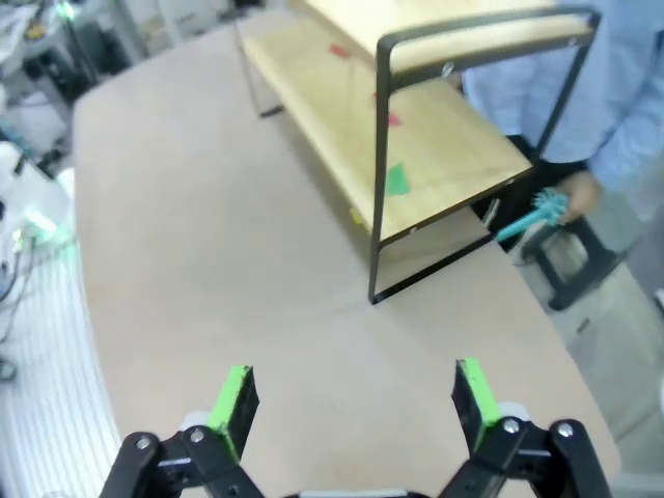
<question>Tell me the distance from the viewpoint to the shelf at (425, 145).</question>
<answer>about 14.1 inches</answer>
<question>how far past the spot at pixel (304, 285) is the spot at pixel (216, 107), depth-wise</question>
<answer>about 7.7 inches</answer>
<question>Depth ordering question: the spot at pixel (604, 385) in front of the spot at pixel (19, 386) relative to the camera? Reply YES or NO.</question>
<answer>NO</answer>
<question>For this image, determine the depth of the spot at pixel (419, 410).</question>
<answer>about 15.7 inches</answer>
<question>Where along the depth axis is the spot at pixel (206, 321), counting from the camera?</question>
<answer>about 19.8 inches</answer>
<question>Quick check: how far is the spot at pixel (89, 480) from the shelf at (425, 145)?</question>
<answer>about 31.5 inches</answer>
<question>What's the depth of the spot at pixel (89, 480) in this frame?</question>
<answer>about 21.5 inches</answer>
